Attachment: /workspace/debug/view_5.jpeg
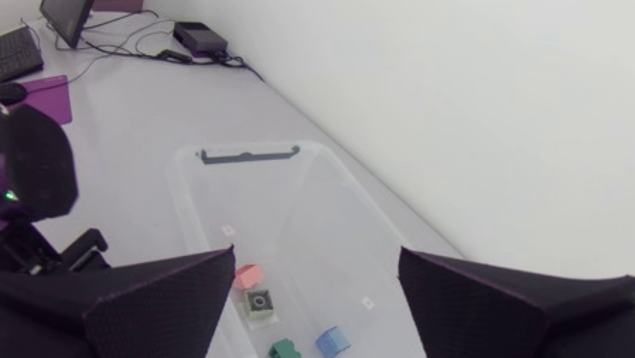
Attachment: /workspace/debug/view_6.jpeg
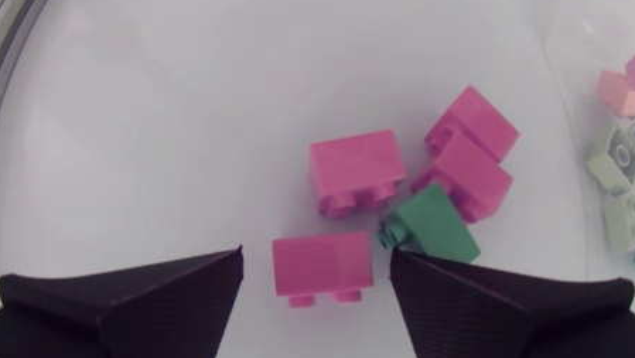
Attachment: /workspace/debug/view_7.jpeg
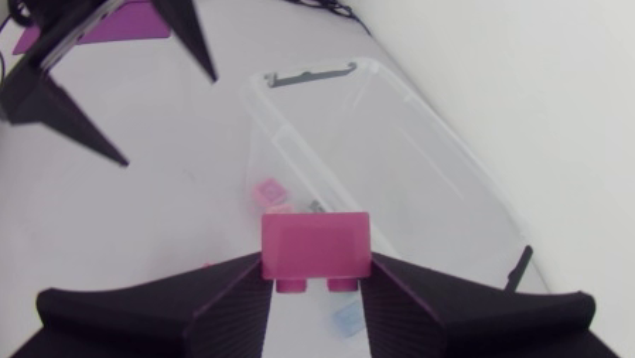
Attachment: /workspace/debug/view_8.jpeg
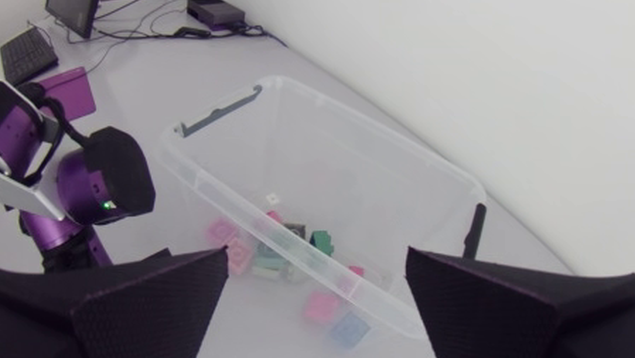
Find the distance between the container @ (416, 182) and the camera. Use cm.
33.8
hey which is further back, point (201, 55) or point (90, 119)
point (201, 55)
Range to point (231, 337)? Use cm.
31.4
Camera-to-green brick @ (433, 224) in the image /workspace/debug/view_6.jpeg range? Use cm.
10.7
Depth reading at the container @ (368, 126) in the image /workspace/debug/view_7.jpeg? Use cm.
39.4
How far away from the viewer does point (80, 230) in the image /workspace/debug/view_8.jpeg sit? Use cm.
19.4
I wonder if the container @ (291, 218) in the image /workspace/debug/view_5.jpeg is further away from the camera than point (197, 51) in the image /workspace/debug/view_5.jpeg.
Nope.
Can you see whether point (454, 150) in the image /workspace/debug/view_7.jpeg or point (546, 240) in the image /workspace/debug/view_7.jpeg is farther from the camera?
point (546, 240) in the image /workspace/debug/view_7.jpeg
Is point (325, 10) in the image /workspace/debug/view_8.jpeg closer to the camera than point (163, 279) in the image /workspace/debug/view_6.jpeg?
Nope.
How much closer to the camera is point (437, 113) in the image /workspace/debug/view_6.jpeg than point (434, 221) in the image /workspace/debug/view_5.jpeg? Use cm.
49.6
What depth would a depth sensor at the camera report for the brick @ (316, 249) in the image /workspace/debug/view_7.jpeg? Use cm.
9.4
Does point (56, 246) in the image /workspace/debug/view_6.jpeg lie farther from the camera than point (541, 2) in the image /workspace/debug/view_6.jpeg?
Nope.
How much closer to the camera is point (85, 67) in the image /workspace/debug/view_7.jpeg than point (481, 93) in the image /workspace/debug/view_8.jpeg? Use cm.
12.5
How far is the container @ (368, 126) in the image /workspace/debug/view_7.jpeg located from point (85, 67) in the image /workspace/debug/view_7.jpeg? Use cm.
48.1
